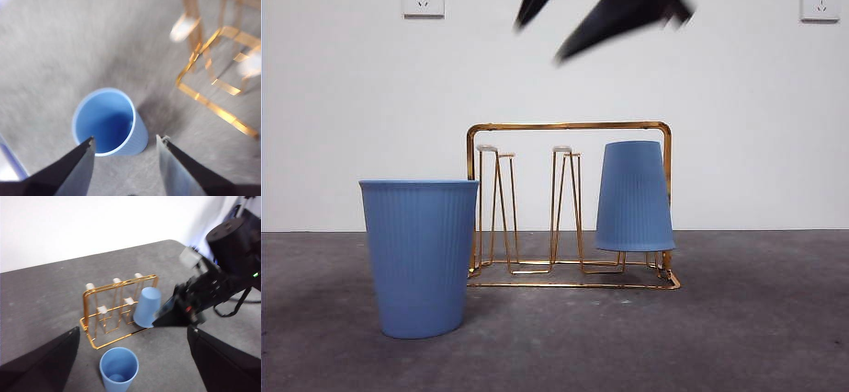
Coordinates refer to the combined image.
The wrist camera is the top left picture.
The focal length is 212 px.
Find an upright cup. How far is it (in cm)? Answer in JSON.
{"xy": [108, 122], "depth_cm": 32.1}
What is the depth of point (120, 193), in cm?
31.7
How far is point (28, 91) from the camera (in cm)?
45.8
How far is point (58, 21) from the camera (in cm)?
51.4
